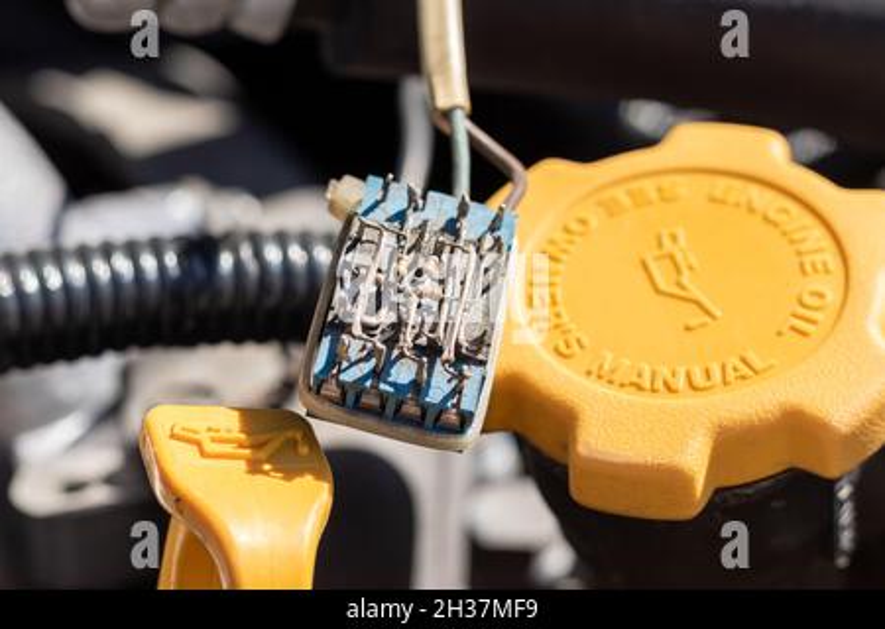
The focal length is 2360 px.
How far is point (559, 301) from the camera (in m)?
0.350
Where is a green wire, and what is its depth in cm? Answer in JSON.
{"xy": [461, 154], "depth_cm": 35.4}
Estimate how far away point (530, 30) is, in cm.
40.7
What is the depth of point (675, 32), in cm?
40.2
